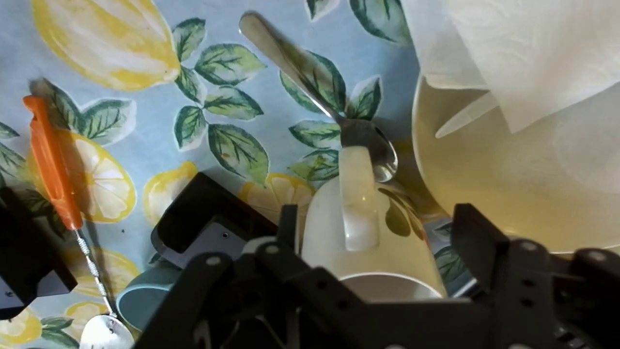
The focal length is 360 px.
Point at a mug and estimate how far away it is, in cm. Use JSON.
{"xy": [364, 241], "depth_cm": 17.3}
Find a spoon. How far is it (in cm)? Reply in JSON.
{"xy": [360, 134], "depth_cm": 22.4}
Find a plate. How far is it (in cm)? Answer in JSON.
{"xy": [491, 168], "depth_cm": 23.4}
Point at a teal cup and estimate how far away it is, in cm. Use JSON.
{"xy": [143, 294], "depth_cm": 28.1}
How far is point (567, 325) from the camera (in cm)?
11.7
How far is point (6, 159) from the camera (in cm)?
25.9
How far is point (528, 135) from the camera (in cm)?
22.4
